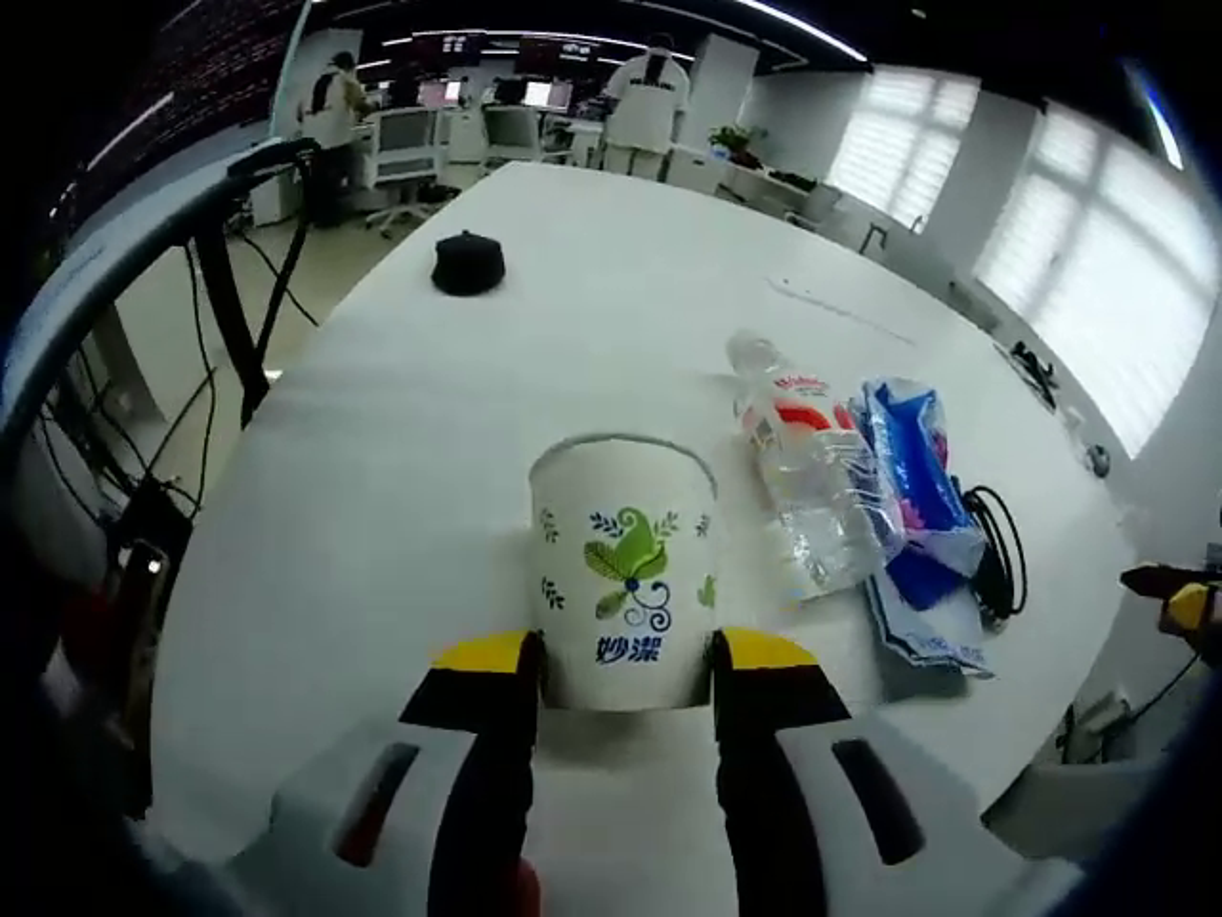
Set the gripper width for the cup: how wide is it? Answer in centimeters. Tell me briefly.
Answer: The cup: about 5.5 centimetres.
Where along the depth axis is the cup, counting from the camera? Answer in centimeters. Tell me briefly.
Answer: The camera is 10.1 centimetres from the cup.
